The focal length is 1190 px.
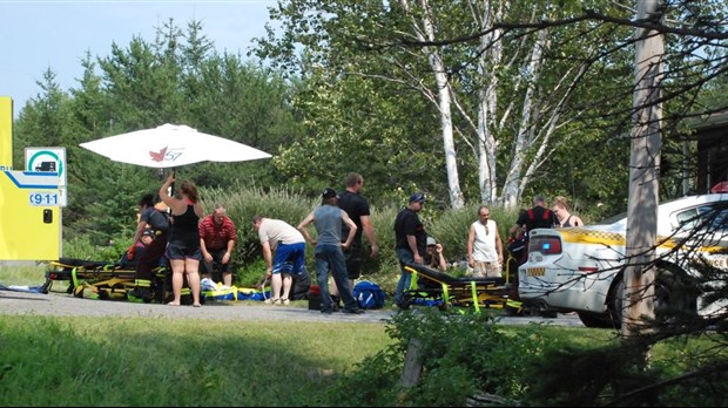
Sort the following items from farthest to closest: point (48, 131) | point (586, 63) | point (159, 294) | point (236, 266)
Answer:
point (48, 131)
point (236, 266)
point (159, 294)
point (586, 63)

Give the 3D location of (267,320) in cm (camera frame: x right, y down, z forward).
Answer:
(-111, 133, 1355)

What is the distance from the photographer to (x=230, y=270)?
815 inches

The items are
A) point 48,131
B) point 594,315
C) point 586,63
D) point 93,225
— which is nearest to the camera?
point 586,63

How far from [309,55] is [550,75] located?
13.2 m

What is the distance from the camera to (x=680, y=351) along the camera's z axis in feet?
28.0

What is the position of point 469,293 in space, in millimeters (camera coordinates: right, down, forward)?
(1437, 1229, 16250)

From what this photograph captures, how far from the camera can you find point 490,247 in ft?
63.3

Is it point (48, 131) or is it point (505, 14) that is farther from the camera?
point (48, 131)

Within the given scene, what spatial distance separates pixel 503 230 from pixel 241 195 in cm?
578

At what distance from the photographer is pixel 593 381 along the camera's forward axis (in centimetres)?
675

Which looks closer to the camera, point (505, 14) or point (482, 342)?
point (482, 342)

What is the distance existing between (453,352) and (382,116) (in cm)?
2411

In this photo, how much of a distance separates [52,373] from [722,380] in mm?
4435

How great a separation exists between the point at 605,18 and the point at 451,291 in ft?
32.3

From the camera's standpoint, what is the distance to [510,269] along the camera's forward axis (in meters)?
17.8

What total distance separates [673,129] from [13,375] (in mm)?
4738

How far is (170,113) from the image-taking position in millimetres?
56750

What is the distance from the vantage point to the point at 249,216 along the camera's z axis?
24906mm

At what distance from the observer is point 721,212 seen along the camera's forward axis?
27.6ft

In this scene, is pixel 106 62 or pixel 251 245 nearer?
pixel 251 245

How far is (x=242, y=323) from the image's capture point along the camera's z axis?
1266 cm

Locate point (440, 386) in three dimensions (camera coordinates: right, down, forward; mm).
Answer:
(501, 1190, 7742)
